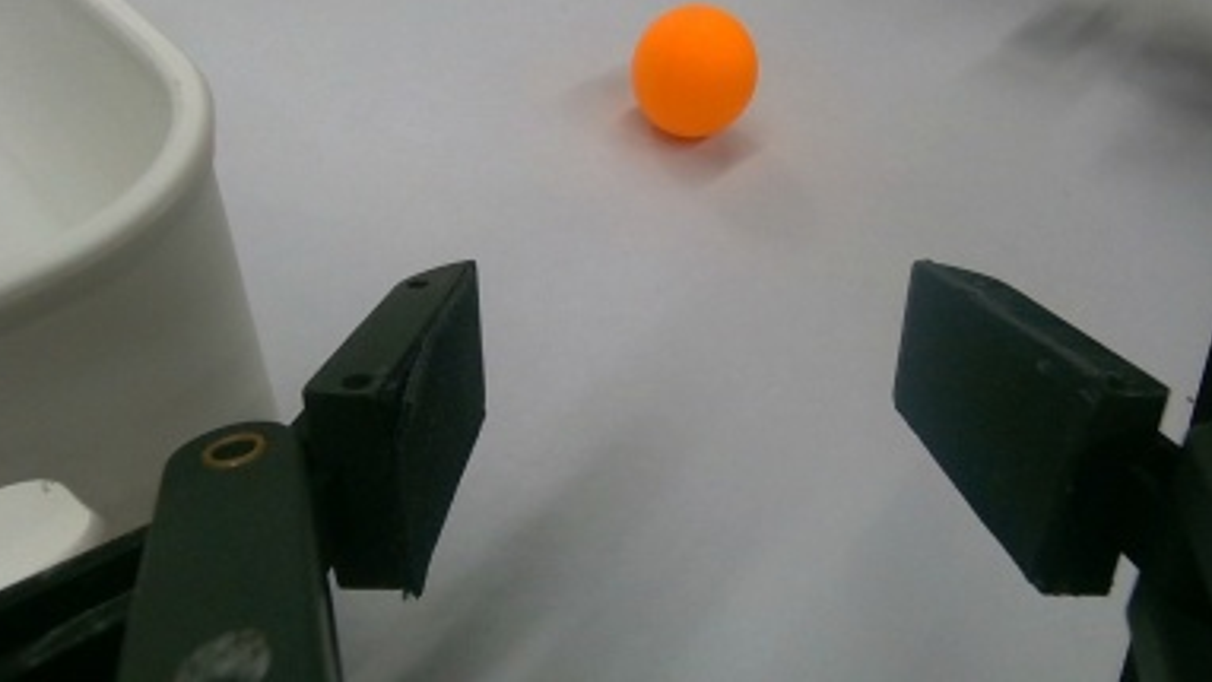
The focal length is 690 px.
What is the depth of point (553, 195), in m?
0.206
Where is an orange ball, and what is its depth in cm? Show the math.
Pixel: (693, 61)
Endpoints: (694, 4), (694, 137)
Apparent size = 137 - 4 = 133 px
Real size ≈ 4.0 cm
Distance = focal length × real size / apparent size = 690 × 4.0 / 133 = 20.8 cm
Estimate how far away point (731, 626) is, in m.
0.138
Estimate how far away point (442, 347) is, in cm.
8.3
